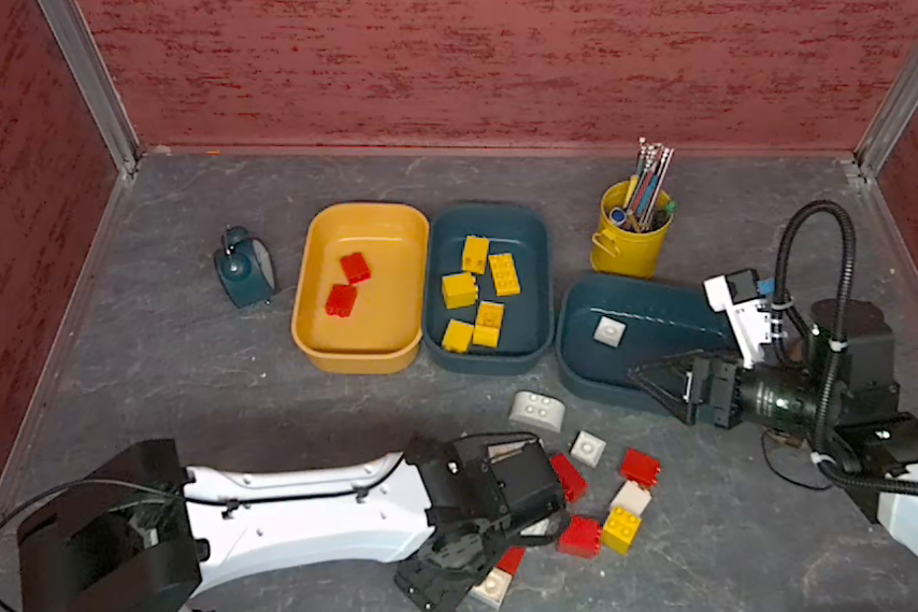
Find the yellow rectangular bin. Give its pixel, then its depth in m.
(361, 286), 1.079 m
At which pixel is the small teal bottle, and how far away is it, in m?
(246, 262), 1.006 m
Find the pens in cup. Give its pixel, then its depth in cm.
(655, 161), 101.0 cm
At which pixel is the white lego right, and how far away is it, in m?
(632, 496), 0.885 m
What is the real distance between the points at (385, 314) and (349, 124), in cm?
35.3
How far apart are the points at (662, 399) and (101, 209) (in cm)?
92.7
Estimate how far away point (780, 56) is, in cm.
114.3
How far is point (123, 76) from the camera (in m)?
1.176
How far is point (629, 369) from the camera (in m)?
0.755
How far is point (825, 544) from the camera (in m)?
0.862
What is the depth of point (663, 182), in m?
1.026
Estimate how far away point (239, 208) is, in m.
1.178
